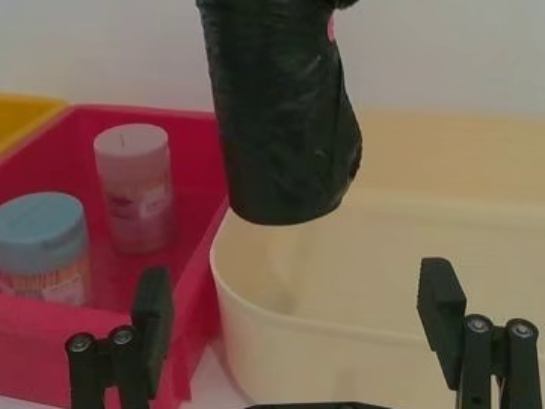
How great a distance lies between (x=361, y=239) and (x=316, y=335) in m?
0.197

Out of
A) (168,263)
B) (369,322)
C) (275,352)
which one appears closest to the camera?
(275,352)

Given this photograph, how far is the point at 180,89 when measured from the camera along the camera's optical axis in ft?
1.789

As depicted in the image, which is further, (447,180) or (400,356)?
(447,180)

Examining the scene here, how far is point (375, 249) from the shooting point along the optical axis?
433mm

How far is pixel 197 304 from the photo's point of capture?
0.953 ft

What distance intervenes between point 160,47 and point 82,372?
42.9 cm

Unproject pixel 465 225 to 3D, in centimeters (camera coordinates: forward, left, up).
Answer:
(45.9, -14.7, -1.5)

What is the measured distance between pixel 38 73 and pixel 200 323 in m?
0.369

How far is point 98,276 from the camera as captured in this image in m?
0.404

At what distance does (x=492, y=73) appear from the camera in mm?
479

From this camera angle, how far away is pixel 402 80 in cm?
49.7

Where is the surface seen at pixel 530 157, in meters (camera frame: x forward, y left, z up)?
(0.458, -0.199, 0.036)

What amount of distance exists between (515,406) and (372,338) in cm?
11.8

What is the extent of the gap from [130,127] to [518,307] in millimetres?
283

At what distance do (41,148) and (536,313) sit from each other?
1.176ft

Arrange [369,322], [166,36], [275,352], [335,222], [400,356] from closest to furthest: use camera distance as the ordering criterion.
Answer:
[400,356]
[275,352]
[369,322]
[335,222]
[166,36]

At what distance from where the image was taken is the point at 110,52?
540mm

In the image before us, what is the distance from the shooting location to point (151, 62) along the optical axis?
53.7 cm

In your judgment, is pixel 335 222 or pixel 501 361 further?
pixel 335 222

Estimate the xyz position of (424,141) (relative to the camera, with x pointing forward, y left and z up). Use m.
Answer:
(0.468, -0.120, 0.050)

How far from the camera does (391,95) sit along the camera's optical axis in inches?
19.93

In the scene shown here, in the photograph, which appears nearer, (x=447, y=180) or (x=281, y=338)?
(x=281, y=338)
